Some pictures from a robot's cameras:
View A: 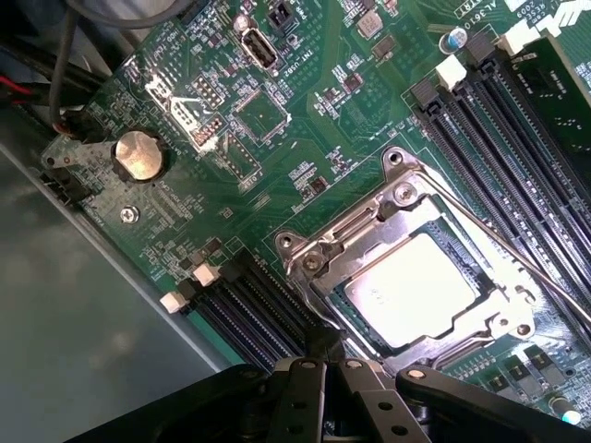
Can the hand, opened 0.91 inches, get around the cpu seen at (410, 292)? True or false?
False
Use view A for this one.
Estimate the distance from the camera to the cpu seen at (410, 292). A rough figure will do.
6 inches
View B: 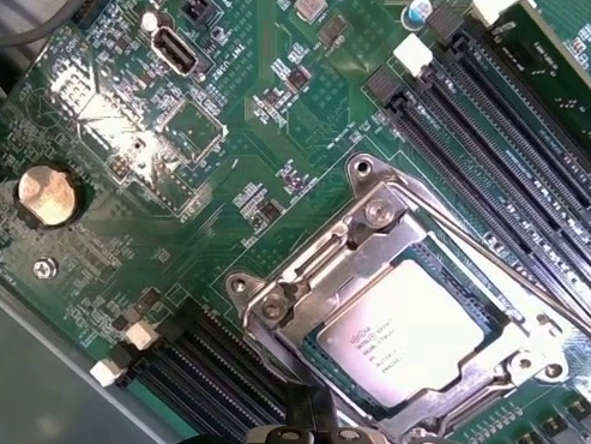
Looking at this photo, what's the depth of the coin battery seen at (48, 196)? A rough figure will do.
6 inches
